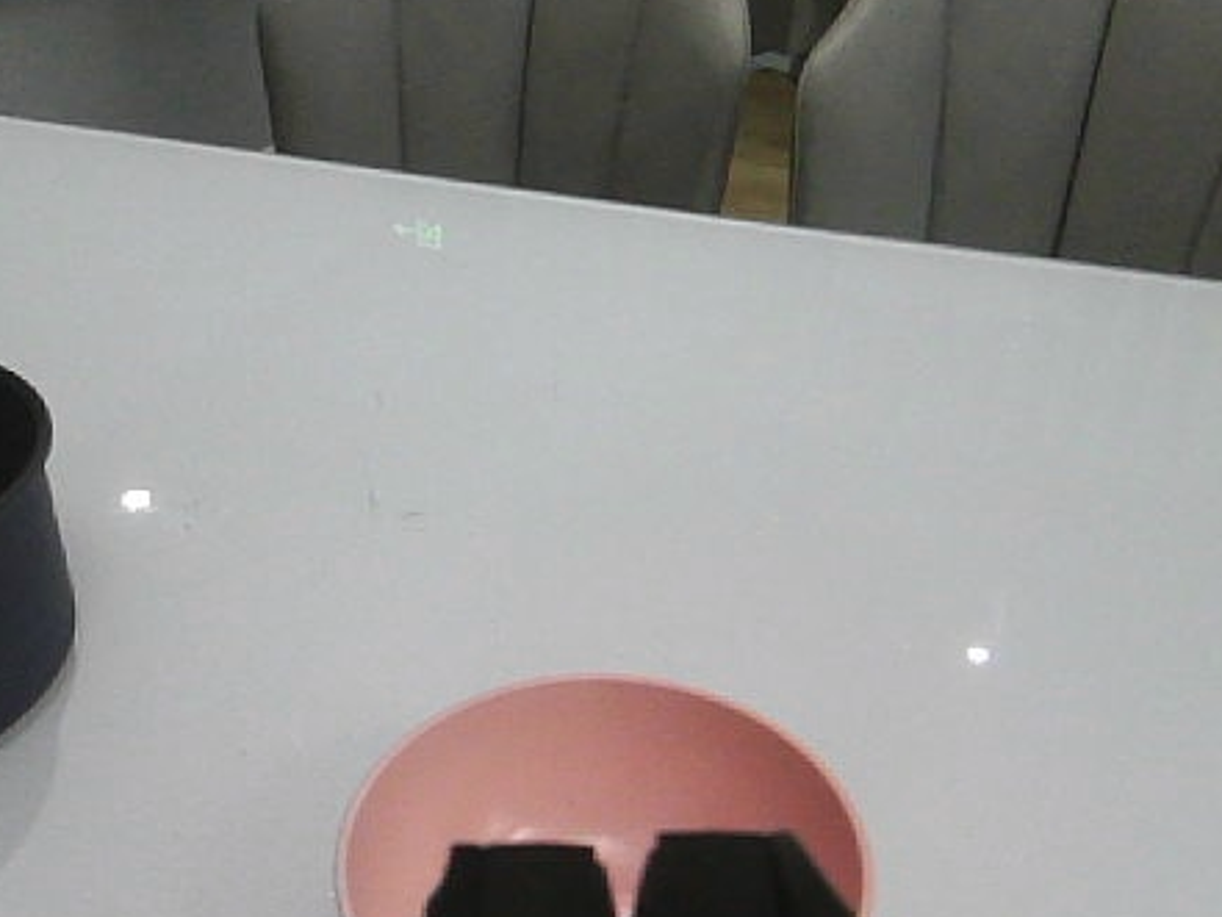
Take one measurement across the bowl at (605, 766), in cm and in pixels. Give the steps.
Physical size: about 13.4 cm
Opposite edges: (340, 852), (831, 778)
Size in the image = sqrt((831 - 340)^2 + (852 - 778)^2) = 497 px
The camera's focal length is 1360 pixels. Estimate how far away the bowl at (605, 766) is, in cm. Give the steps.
Depth = focal length * physical size / size in the image = 1360 * 13.4 / 497 = 36.7 cm
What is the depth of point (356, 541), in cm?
56.1
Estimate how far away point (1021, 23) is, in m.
1.163
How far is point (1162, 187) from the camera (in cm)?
116.1
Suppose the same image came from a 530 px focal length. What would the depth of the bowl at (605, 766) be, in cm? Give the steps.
Depth = focal length * physical size / size in the image = 530 * 13.4 / 497 = 14.3 cm
